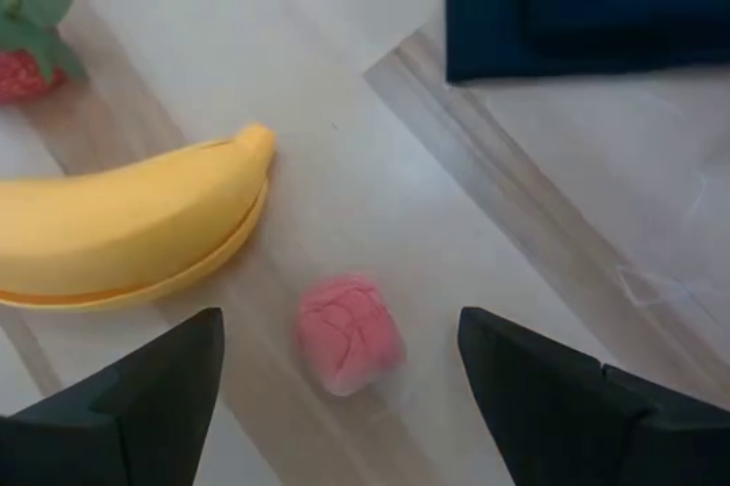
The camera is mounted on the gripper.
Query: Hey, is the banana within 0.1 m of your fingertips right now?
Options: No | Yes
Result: Yes
